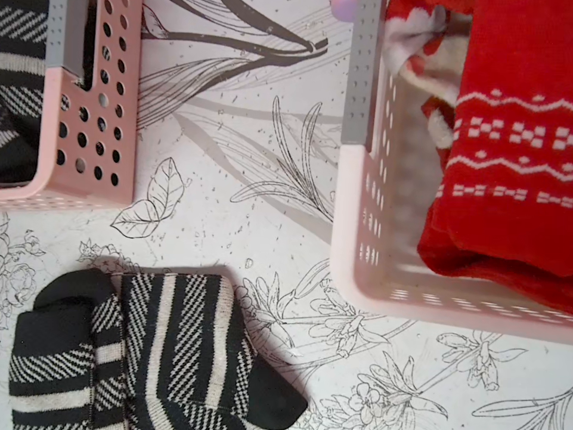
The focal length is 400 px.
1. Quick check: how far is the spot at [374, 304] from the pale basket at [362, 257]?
0.026 m.
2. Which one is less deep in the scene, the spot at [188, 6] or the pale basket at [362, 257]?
The pale basket at [362, 257].
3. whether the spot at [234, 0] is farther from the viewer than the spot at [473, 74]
Yes.
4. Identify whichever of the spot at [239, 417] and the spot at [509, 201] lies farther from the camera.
The spot at [239, 417].
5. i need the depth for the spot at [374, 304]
0.159 m.
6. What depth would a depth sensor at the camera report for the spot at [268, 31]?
0.291 m.
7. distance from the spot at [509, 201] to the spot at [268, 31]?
0.198 m.
